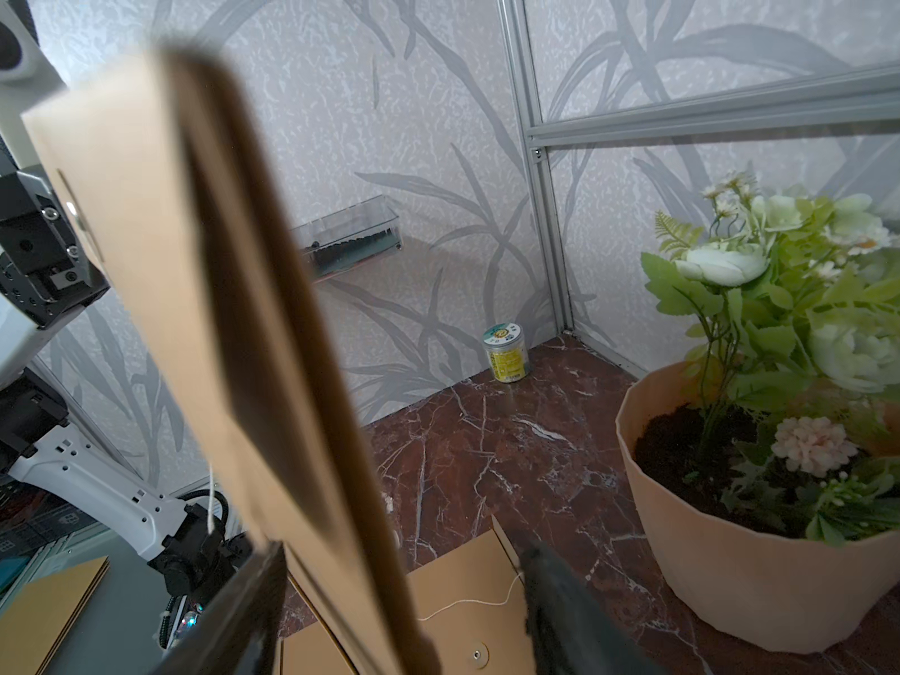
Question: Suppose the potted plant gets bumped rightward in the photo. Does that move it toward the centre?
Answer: No

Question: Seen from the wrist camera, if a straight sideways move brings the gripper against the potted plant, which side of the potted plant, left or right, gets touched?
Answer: Left

